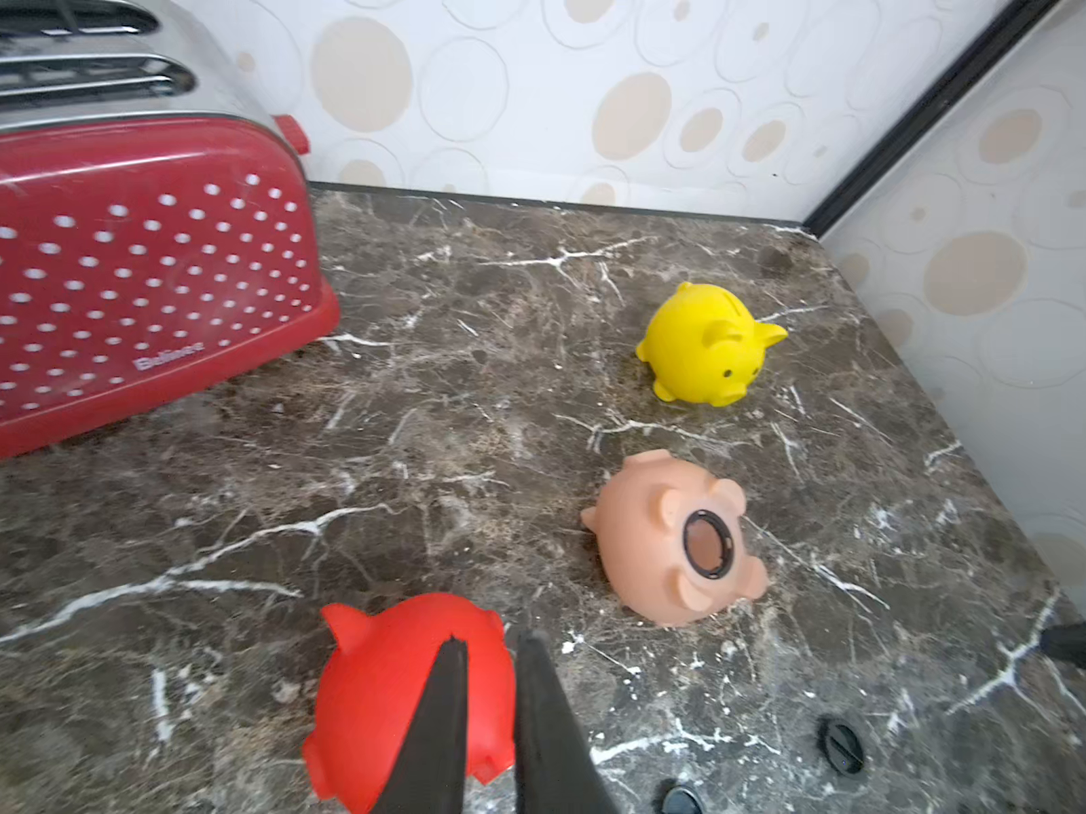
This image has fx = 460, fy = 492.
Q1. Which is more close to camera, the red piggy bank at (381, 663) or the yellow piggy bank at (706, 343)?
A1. I'd say the red piggy bank.

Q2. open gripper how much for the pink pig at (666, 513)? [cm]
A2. About 10.7 cm across.

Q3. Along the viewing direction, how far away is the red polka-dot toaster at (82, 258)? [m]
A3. Looks like 0.250 m.

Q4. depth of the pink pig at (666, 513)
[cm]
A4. 30.6 cm.

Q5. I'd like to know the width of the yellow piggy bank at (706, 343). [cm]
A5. Best guess: 11.1 cm.

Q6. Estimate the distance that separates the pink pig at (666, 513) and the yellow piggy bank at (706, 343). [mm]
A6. It comes to 192 mm.

